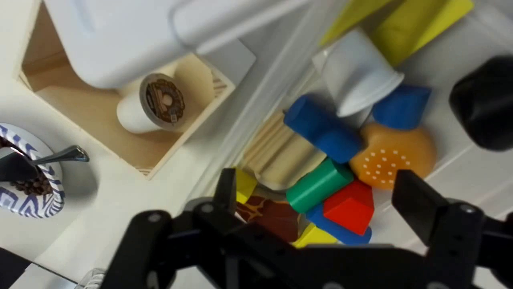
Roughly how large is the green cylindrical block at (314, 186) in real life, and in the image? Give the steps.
Physical size: about 6.3 cm
Endpoints: (290, 203), (345, 165)
Size in the image = sqrt((345 - 290)^2 + (203 - 165)^2) = 67 px
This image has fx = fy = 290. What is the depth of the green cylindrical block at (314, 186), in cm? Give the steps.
Distance = focal length * physical size / size in the image = 290 * 6.3 / 67 = 27.3 cm
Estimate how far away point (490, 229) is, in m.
0.11
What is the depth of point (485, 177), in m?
0.26
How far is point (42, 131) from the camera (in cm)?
34.8
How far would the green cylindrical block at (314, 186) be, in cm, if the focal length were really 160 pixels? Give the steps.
Distance = focal length * physical size / size in the image = 160 * 6.3 / 67 = 15.0 cm
